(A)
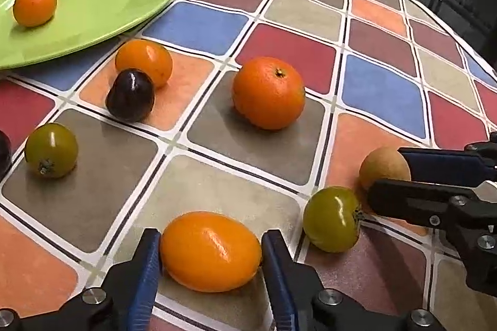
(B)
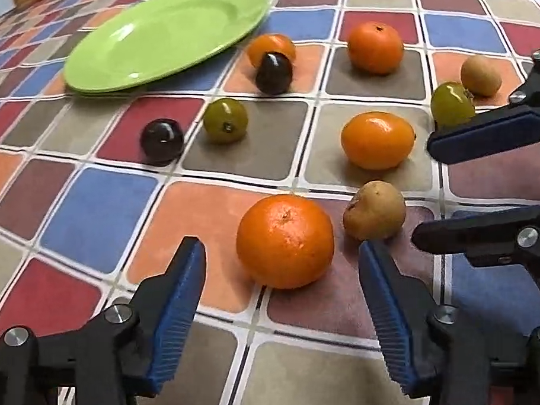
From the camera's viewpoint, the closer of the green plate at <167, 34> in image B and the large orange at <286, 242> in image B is the large orange.
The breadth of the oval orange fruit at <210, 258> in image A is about 36mm.
